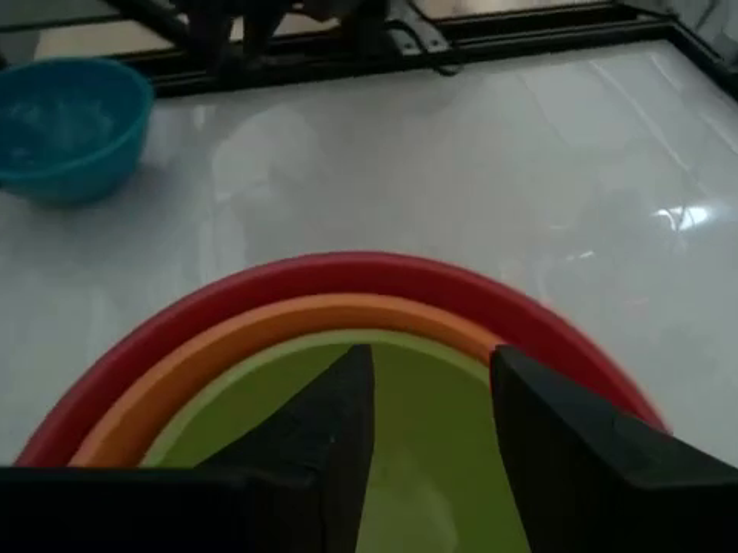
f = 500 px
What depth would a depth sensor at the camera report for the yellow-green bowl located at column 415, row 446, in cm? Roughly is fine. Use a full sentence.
The yellow-green bowl located at column 415, row 446 lies at roughly 25 cm from the camera.
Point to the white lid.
No white lid in view, so I can't say.
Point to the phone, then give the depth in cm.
I can't tell, because I don't see any phone.
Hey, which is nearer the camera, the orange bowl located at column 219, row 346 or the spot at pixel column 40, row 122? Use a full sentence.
Measured from the camera, the closer of the orange bowl located at column 219, row 346 and the spot at pixel column 40, row 122 is the orange bowl located at column 219, row 346.
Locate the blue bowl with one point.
column 40, row 125
